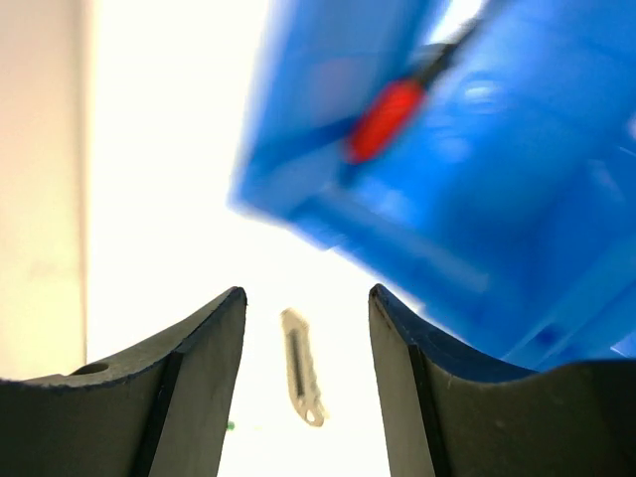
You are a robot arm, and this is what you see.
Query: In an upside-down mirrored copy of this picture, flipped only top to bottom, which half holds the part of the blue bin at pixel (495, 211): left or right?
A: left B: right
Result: B
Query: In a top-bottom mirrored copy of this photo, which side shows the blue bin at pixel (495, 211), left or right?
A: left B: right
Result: B
